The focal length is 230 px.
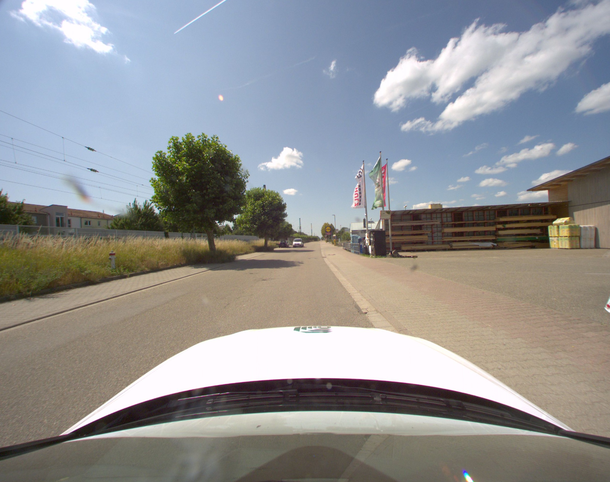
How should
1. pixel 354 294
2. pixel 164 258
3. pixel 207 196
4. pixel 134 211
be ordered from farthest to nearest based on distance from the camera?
pixel 134 211 > pixel 207 196 > pixel 164 258 > pixel 354 294

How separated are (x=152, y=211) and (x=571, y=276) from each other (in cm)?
5139

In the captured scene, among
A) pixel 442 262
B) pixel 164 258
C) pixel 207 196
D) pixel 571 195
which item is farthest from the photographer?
pixel 571 195

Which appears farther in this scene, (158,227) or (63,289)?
(158,227)

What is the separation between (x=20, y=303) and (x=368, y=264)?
42.1 ft

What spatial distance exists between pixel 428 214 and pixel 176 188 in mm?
32364

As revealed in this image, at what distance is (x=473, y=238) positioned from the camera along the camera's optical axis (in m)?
31.6

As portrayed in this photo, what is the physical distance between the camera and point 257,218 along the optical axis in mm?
31668

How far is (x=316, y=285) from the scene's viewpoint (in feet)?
25.0

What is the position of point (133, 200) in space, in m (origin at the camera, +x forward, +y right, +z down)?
(40.31, -31.12, -6.78)

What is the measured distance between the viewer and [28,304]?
5.79 m

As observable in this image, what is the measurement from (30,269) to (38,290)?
775 mm

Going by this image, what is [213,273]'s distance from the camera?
11271 mm

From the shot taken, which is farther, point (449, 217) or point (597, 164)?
point (449, 217)

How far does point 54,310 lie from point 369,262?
41.9ft

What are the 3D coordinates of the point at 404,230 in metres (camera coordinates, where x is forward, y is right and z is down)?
(32.98, 13.73, -1.36)

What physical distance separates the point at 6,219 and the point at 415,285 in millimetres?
36863

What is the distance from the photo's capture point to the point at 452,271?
891cm

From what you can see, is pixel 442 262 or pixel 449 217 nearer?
pixel 442 262

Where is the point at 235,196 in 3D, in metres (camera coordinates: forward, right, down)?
(16.05, -5.21, -3.02)

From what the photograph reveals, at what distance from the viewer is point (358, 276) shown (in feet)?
29.8

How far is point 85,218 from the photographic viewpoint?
46.2 m

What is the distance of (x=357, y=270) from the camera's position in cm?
1086
